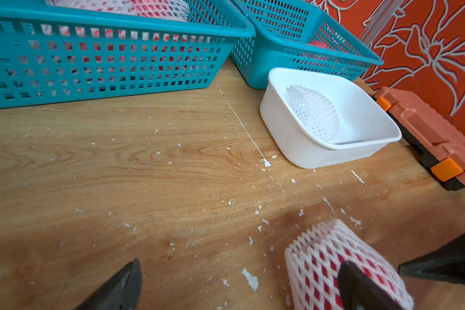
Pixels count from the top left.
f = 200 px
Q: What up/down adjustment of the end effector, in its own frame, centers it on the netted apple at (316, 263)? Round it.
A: 7 centimetres down
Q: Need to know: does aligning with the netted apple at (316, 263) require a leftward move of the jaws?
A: no
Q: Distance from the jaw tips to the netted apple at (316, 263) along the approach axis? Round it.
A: 5 centimetres
